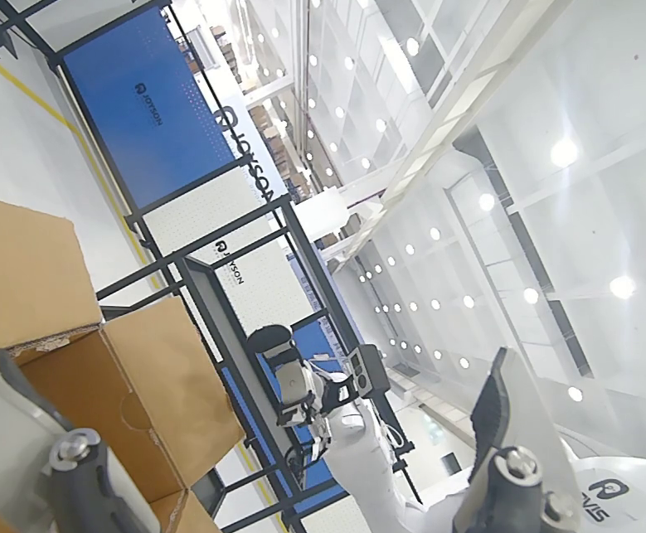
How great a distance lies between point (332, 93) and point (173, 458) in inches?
292.09

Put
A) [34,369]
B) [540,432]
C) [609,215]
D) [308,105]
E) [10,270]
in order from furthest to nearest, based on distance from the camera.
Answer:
[308,105] > [609,215] > [34,369] > [10,270] > [540,432]

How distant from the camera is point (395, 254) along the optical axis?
760.0 cm

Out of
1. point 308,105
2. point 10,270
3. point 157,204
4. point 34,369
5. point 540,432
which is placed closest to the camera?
point 540,432

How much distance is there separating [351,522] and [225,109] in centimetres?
352.1

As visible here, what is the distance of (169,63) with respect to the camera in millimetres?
3331

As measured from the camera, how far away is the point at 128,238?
121.37 inches

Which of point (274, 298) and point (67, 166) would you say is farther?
point (274, 298)

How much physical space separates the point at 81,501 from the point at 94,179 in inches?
134.83

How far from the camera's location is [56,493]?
0.219 feet

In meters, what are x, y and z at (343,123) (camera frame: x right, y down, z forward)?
(0.349, -2.422, 7.303)

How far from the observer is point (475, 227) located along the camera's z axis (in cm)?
675.2

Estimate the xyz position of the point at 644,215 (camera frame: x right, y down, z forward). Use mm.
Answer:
(4109, -665, 5233)

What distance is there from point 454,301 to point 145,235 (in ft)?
18.95

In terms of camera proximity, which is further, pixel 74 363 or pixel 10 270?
pixel 74 363

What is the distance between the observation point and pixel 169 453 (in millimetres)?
444

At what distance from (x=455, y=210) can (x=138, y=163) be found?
5144 millimetres

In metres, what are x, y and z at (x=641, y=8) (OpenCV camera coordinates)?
(3.442, -2.796, 4.594)

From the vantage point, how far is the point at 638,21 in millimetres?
4652

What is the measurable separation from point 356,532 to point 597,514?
325.1 centimetres

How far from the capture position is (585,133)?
17.863 feet

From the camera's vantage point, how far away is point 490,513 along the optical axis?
0.07 meters

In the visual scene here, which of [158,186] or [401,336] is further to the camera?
[401,336]
